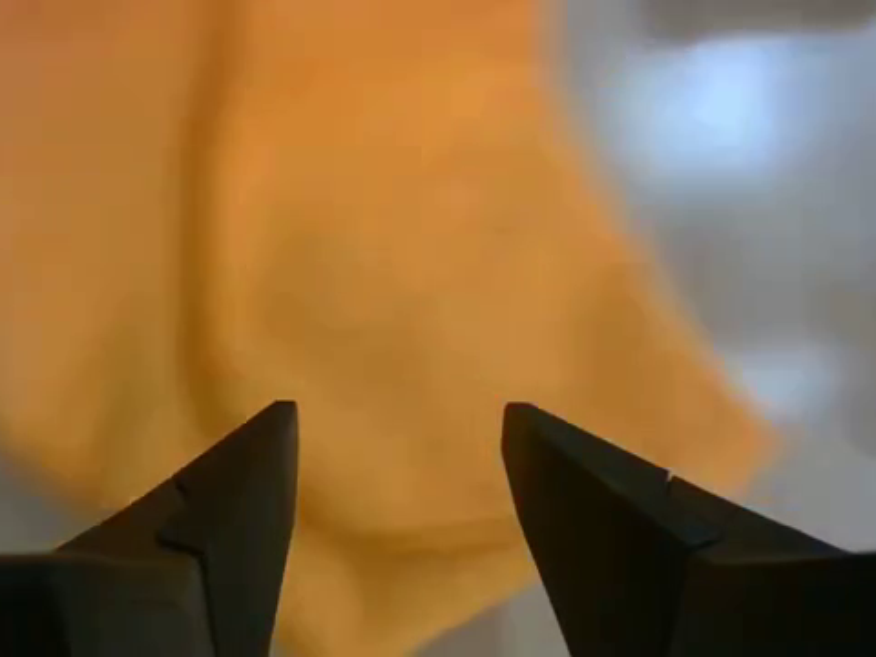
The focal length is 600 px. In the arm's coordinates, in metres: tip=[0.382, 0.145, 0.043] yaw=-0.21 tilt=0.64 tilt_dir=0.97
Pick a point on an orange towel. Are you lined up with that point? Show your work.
Orange towel: pixel (256, 201)
Spot straight below the gripper: (345, 438)
Error right in the picture ≈ -0.027 m
Error up in the picture ≈ 0.065 m
Picture right, in the arm's axes = (cos(yaw), sin(yaw)) = (cos(-0.21), sin(-0.21)) = (0.978, -0.208)
Picture up, in the arm's axes = (-sin(yaw), cos(yaw)) = (0.208, 0.978)
Move = error right × picture right + error up × picture up = -0.027 × (0.978, -0.208) + 0.065 × (0.208, 0.978) = (-0.013, 0.069) m
Target = tip + move = (0.382, 0.145) + (-0.013, 0.069) = (0.369, 0.214) m
Length of the move = √((-0.013)² + 0.069²) = 0.070 m
Lined up (within 0.02 m)? 0.070 ≥ 0.02, so no
